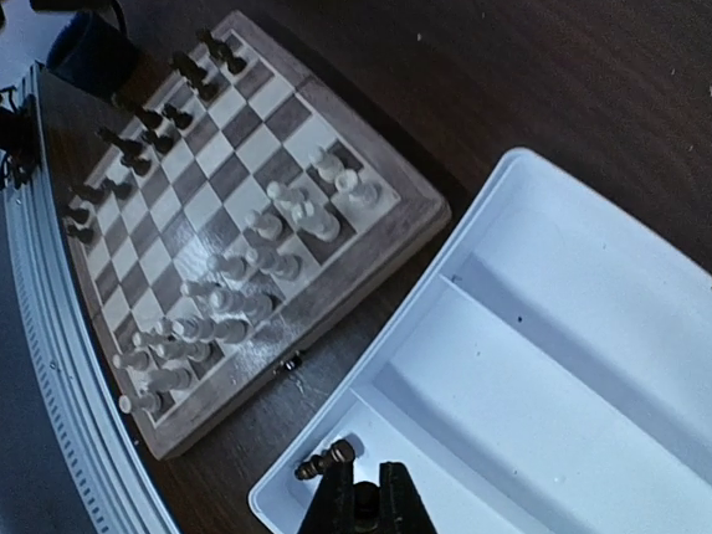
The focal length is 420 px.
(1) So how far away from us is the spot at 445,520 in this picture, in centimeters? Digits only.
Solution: 22.3
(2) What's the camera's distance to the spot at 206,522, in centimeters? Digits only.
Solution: 28.6
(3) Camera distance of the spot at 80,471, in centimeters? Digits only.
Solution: 34.5
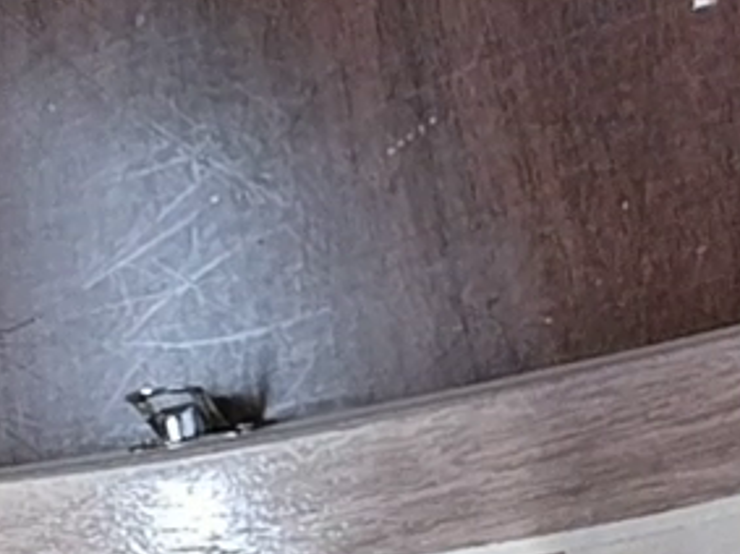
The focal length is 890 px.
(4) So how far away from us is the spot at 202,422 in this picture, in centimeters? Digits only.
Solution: 15.7
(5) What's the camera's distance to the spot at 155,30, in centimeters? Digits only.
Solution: 17.5
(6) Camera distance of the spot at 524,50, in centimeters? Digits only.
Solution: 15.6
